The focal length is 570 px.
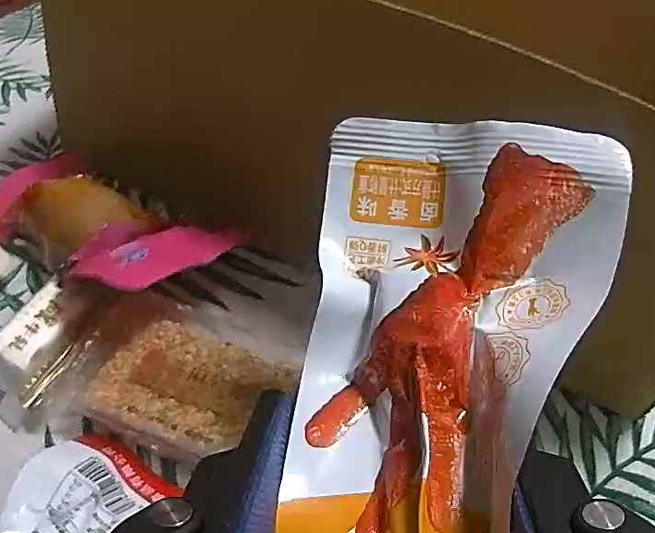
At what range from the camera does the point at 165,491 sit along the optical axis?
164mm

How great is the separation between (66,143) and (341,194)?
20.3 centimetres

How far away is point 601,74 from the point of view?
0.332m

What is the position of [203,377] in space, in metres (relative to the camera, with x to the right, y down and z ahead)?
(-0.040, 0.035, 0.179)

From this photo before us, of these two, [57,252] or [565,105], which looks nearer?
[565,105]

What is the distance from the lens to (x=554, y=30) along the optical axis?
0.331 m

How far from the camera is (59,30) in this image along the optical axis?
8.59 inches

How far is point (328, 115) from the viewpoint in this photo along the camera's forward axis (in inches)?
7.06

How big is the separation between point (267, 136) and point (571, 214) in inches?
4.74

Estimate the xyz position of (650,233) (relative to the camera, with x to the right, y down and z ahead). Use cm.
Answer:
(9.5, -1.0, 14.9)

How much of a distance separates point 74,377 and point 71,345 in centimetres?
1.4

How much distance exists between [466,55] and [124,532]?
5.36 inches

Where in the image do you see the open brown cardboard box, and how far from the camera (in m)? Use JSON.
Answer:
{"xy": [399, 90], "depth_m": 0.161}

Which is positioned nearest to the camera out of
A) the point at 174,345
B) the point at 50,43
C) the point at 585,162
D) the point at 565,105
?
the point at 585,162

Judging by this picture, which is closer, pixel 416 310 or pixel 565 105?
pixel 416 310

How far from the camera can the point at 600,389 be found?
200 mm

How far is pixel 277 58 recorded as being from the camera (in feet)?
0.569

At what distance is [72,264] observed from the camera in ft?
0.621

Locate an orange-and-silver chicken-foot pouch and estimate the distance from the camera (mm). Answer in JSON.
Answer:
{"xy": [446, 386], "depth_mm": 104}
